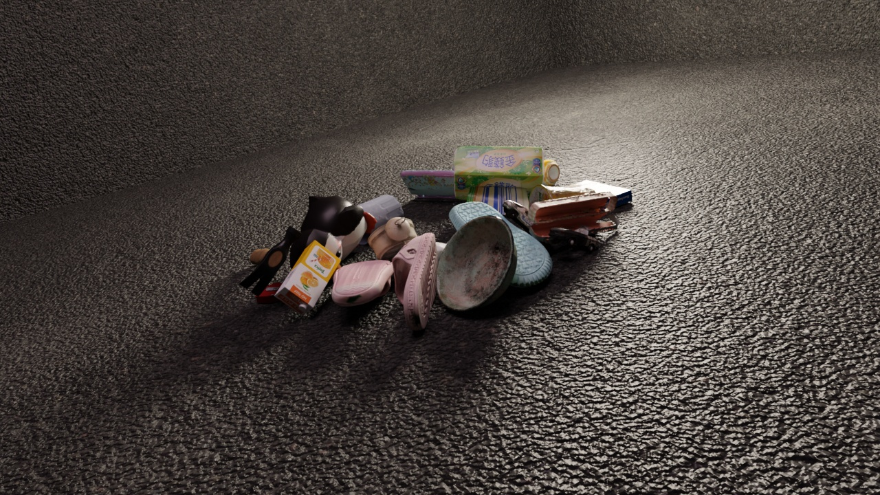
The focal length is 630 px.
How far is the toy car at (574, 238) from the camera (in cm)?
105.8
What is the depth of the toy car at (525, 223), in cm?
112.2
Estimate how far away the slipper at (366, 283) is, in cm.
106.5
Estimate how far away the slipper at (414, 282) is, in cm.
99.7
